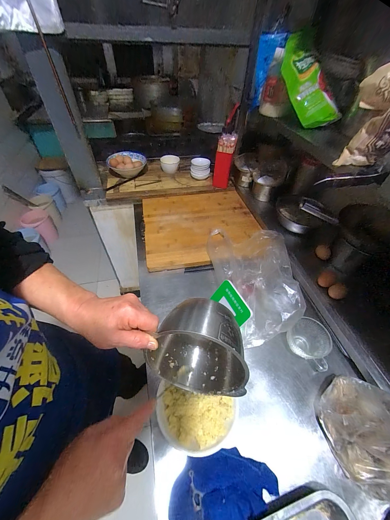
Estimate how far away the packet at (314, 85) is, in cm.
55.7
